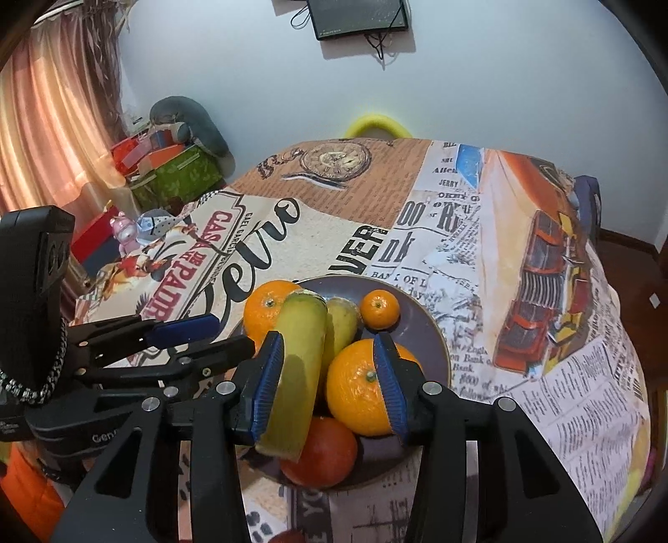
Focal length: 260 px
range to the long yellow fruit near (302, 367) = 14 centimetres.
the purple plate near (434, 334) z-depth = 19 centimetres.
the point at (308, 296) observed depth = 18 centimetres.
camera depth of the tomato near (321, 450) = 12 centimetres.
